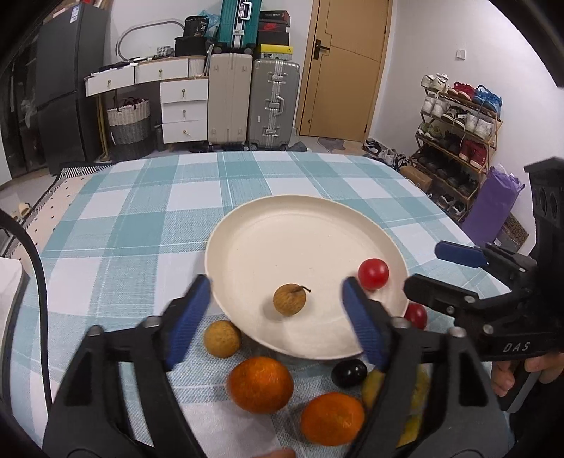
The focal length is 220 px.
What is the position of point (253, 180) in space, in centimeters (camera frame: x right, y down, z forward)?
(-4.1, -7.3, 38.0)

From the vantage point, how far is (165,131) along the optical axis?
147.6cm

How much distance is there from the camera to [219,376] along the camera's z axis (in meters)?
0.136

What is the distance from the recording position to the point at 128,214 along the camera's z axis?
0.881 ft

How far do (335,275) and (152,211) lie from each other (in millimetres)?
263

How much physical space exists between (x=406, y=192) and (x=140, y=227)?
0.527m

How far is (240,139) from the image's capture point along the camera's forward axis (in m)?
1.669

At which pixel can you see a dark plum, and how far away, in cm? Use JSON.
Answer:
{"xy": [349, 373], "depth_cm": 12.8}

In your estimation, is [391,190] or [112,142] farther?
[112,142]

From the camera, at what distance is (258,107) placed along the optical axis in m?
1.508

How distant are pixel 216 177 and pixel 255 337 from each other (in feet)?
0.981

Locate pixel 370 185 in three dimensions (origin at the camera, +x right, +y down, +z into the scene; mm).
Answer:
(200, -75, 426)

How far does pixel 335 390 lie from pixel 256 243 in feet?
0.588

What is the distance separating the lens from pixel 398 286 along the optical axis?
0.653ft

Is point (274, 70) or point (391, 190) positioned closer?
point (391, 190)

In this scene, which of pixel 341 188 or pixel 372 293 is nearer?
pixel 372 293

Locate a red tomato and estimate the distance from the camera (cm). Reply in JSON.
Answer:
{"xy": [373, 274], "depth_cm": 20.0}

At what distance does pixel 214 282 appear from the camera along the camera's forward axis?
18.0 cm

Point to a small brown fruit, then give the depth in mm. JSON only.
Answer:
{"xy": [289, 299], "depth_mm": 172}

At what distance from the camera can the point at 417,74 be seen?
4.994 feet

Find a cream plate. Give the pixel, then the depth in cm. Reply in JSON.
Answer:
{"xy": [282, 229], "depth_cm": 27.6}
